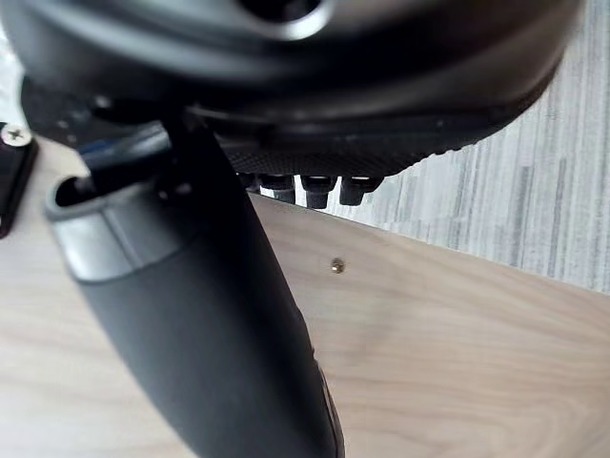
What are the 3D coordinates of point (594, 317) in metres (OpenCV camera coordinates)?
(0.221, 0.066, 0.221)

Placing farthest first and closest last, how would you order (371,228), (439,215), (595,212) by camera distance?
(439,215) > (595,212) > (371,228)

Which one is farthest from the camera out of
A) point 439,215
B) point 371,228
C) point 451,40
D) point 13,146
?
point 439,215

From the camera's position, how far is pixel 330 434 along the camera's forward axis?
0.066m

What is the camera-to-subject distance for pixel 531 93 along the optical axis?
0.056 m

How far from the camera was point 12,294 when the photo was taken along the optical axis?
0.085 metres

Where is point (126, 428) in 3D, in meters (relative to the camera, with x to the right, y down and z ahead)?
(-0.062, 0.066, 0.096)

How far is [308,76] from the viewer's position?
0.046 metres

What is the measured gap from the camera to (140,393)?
9.8 centimetres

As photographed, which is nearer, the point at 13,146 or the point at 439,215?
the point at 13,146

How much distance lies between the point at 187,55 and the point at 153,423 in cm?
11.4

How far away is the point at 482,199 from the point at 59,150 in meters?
0.904

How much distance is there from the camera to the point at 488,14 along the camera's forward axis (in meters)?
0.040

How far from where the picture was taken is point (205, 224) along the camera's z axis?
4.6 centimetres

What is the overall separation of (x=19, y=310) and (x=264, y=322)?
87mm

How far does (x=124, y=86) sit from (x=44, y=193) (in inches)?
2.72

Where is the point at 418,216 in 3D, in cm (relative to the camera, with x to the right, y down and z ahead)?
(36.8, -5.6, 98.4)

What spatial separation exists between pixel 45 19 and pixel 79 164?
0.066m

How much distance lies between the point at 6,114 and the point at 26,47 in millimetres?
85

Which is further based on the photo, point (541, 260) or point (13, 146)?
point (541, 260)

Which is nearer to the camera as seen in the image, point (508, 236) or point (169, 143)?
point (169, 143)

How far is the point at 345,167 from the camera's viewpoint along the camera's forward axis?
75mm

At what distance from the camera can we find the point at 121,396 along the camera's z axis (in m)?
0.096
